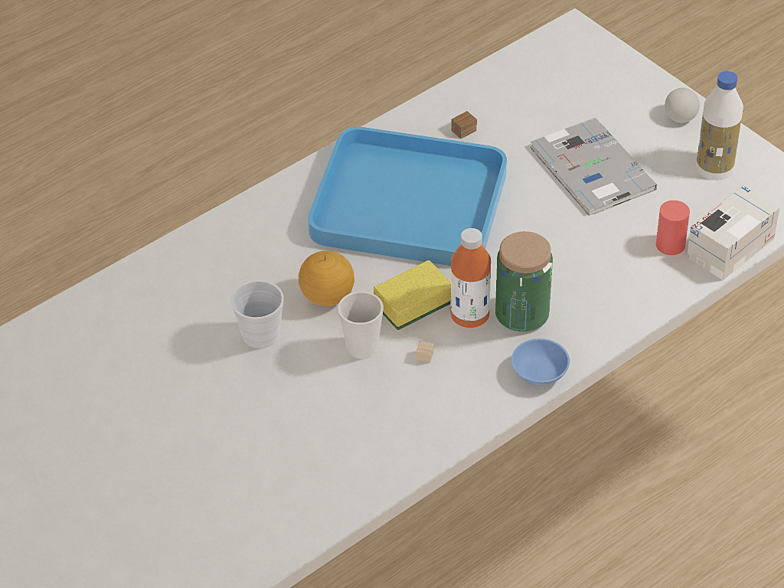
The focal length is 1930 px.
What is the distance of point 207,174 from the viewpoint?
3978mm

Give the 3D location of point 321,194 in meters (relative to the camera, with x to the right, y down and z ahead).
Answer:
(-0.110, -0.155, 3.022)

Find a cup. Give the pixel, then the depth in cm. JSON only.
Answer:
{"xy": [360, 323], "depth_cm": 274.7}

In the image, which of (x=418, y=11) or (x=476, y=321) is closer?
(x=476, y=321)

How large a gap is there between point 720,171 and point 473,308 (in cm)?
50.8

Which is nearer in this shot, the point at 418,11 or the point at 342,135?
the point at 342,135

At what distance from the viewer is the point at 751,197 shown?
293.5 centimetres

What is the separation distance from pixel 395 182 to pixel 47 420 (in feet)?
2.268

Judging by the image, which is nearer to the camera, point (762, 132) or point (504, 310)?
point (504, 310)

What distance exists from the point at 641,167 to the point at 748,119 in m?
1.071

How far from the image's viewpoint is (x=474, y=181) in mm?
3066

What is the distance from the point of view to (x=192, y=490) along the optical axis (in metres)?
2.653

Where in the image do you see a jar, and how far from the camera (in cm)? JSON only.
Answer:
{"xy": [524, 281], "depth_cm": 276.1}

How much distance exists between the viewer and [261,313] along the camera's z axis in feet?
9.365

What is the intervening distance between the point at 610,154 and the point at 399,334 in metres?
0.506

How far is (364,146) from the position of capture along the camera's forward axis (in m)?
3.127

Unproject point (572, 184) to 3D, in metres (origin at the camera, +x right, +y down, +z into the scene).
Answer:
(0.285, -0.174, 3.045)

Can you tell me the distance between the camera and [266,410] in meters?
2.749

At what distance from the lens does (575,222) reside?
9.850ft
